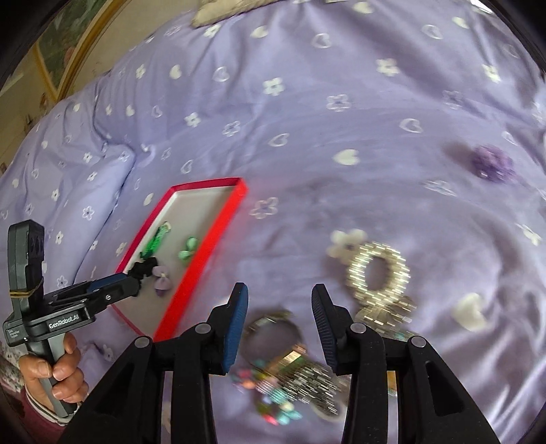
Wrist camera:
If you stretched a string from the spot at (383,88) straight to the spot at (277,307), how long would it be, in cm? About 42.1 cm apart.
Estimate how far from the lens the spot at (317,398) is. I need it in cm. Close to 12.8 cm.
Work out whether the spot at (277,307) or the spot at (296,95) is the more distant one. The spot at (296,95).
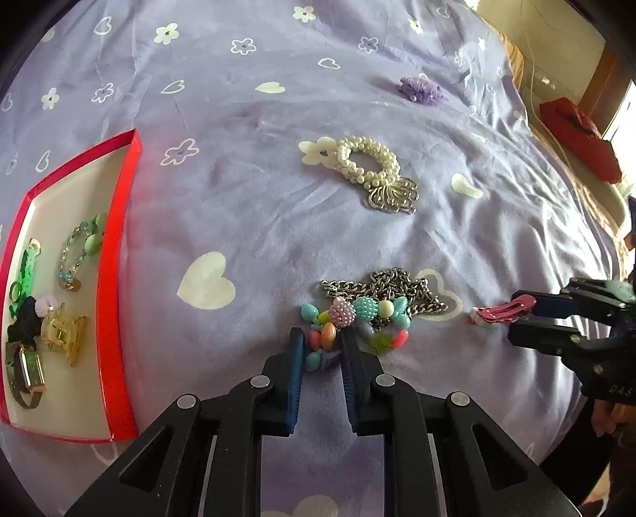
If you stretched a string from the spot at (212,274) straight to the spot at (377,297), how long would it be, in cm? About 9.9 cm apart.
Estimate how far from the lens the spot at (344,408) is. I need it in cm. Close to 10.6 cm.
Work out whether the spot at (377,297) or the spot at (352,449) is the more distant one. The spot at (377,297).
